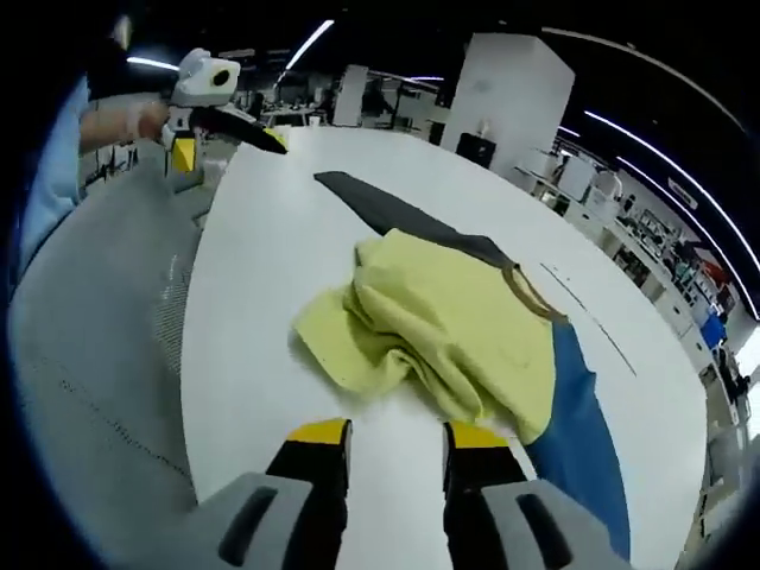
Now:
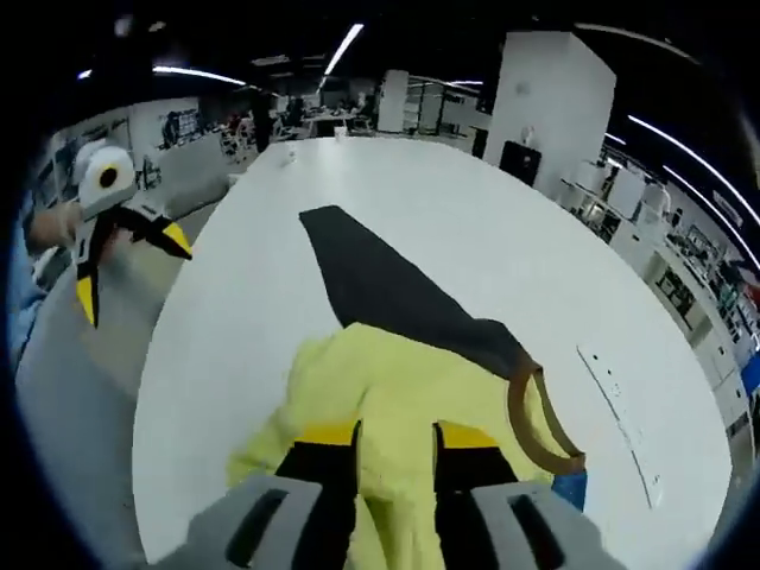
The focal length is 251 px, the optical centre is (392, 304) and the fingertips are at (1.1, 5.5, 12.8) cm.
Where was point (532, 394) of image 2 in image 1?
[518, 276]
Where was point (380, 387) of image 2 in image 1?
[417, 267]
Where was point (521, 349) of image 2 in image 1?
[502, 253]
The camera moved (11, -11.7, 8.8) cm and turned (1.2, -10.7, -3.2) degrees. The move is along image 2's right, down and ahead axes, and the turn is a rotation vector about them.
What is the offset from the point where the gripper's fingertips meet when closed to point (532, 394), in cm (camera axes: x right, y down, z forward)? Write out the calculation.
Same point in image 1: (518, 276)
Lens distortion: too large to triangulate
Depth ≈ 21.8 cm
Right of the camera ≈ 14.5 cm
Down from the camera ≈ 9.4 cm
Offset = (right, down, depth) − fingertips = (14.5, 9.4, 21.8) − (1.1, 5.5, 12.8) = (13.4, 3.9, 9.0) cm
Between the fingers? no
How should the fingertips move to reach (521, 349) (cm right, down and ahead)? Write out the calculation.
Same point in image 1: (502, 253)
Lens distortion: too large to triangulate
Depth ≈ 25.8 cm
Right of the camera ≈ 14.9 cm
Down from the camera ≈ 5.2 cm
Offset = (right, down, depth) − fingertips = (14.9, 5.2, 25.8) − (1.1, 5.5, 12.8) = (13.8, -0.3, 13.0) cm
Between the fingers? no
